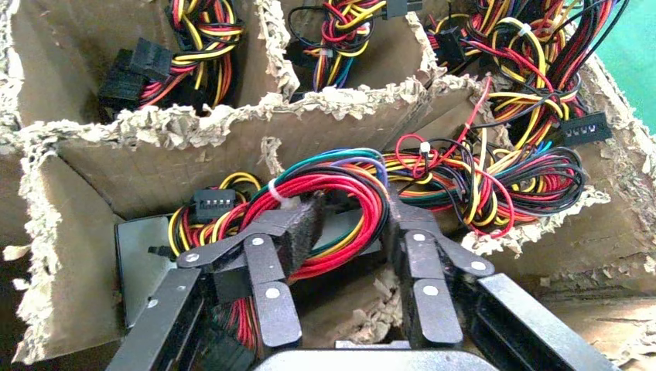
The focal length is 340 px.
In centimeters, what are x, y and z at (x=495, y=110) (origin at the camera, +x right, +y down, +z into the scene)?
(10.0, -4.8, 20.3)

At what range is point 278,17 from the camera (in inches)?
6.69

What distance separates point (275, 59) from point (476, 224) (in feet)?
0.424

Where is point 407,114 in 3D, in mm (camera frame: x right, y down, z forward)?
(46, -45, 203)

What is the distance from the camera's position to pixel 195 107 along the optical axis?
194 millimetres

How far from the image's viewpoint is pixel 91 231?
0.154 meters

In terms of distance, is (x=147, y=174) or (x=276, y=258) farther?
(x=147, y=174)

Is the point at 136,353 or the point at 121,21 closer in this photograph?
the point at 136,353

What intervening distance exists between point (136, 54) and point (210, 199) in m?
0.080

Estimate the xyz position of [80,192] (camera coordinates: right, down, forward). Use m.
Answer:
(-0.110, 0.002, 0.148)

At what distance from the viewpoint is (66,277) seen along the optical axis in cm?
12.2

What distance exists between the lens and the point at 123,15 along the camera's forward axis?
0.598 feet

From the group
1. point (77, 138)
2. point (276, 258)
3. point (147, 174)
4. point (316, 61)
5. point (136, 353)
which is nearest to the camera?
point (136, 353)

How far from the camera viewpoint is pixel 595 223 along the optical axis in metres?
0.199

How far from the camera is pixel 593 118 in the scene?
0.621 feet

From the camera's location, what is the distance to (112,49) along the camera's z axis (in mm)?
198

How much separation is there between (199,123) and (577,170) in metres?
0.180

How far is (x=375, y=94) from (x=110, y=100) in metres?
0.141

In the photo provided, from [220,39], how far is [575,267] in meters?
0.255

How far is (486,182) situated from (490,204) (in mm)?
12

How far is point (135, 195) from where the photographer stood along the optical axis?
0.593 feet

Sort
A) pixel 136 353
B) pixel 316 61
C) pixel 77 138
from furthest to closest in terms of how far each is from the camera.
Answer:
pixel 316 61 > pixel 77 138 > pixel 136 353

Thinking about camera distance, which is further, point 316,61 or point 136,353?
point 316,61
